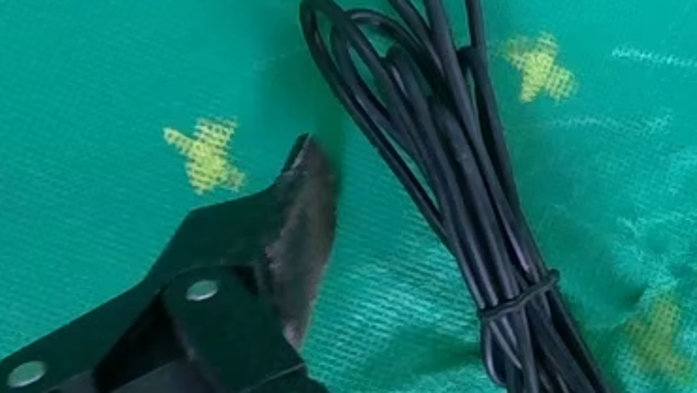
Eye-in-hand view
the spot at pixel (98, 358) distance to camera: 103 mm
the spot at pixel (630, 21) z-depth: 161 mm
the spot at pixel (686, 104) depth value: 160 mm
the spot at pixel (311, 125)–the spot at pixel (630, 21) distance: 68 mm
